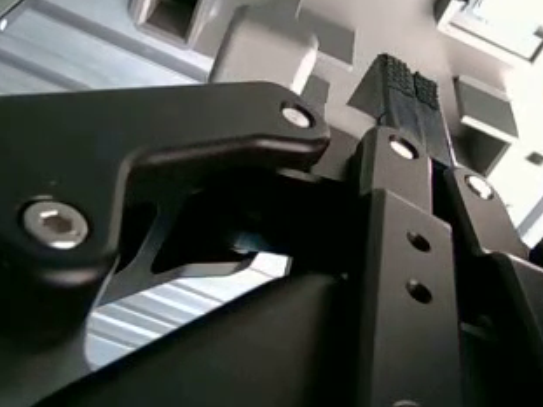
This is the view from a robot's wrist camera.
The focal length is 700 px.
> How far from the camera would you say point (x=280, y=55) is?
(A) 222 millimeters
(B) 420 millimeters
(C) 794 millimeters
(A)
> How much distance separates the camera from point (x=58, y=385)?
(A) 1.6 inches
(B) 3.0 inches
(B)
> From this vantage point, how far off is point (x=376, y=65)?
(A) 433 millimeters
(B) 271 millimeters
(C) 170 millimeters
(C)
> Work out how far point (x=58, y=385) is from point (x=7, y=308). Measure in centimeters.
1.0 centimeters
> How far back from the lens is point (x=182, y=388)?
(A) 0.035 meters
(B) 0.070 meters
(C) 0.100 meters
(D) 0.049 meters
(B)
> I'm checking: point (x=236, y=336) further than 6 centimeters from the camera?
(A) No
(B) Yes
(B)
